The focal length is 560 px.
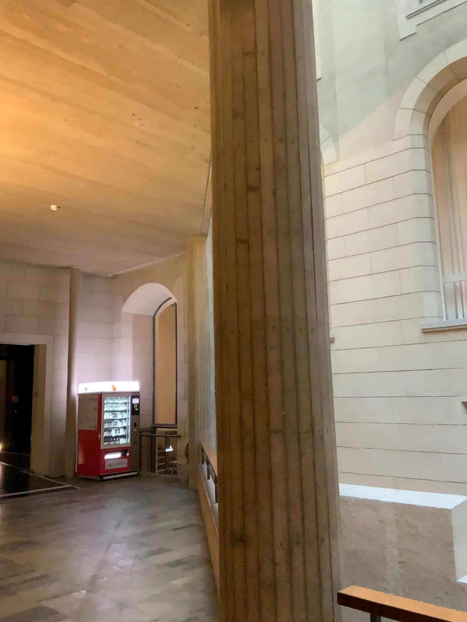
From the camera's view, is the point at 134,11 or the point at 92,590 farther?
the point at 92,590

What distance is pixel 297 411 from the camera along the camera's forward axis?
7.68 feet

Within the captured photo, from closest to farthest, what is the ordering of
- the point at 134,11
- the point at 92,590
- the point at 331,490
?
the point at 331,490 < the point at 134,11 < the point at 92,590

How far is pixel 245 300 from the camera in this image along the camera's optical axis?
245 cm

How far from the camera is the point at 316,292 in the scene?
2.48 meters

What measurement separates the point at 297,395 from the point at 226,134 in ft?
4.17

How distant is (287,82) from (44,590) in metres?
4.48

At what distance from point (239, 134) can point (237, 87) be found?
0.25 m

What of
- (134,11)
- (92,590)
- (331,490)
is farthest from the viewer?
(92,590)

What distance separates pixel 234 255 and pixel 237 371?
52 centimetres

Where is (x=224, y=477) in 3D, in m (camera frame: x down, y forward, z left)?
(0.71, 2.42, 0.04)

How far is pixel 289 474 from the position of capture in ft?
7.56

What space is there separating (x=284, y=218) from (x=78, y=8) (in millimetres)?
3056

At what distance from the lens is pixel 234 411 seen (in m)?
2.41

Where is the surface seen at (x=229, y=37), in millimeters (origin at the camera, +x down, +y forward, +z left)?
(-1337, 2703, 21)

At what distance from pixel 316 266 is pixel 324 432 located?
72 centimetres

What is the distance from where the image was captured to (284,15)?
2.61 m

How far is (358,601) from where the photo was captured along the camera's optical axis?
218 cm

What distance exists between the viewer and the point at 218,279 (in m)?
2.54

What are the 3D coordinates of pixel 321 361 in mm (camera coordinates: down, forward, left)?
(221, 2468, -387)

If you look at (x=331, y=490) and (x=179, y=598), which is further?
(x=179, y=598)

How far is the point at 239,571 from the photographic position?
230cm
